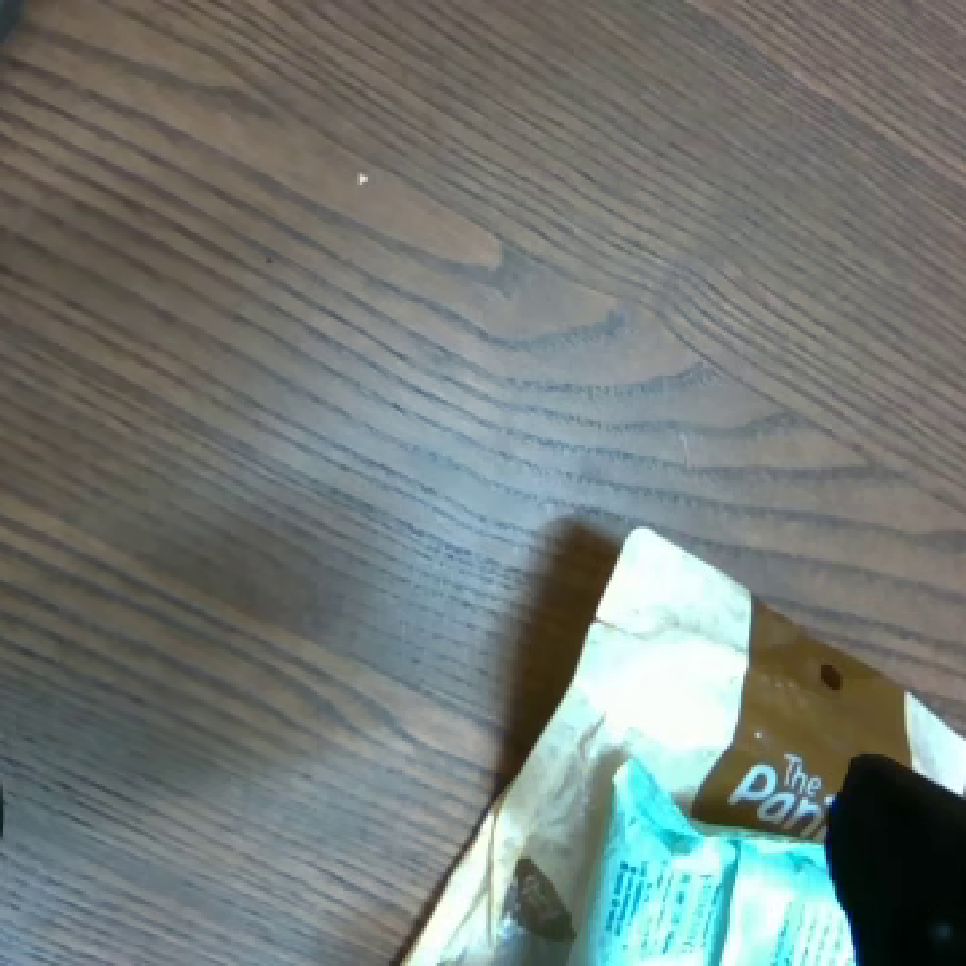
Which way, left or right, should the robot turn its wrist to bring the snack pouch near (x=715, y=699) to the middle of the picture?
right
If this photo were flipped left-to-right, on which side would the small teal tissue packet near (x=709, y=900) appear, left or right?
left
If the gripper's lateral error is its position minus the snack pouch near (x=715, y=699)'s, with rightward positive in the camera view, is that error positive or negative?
negative
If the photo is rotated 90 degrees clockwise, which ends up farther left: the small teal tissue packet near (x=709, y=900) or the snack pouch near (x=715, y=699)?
the small teal tissue packet
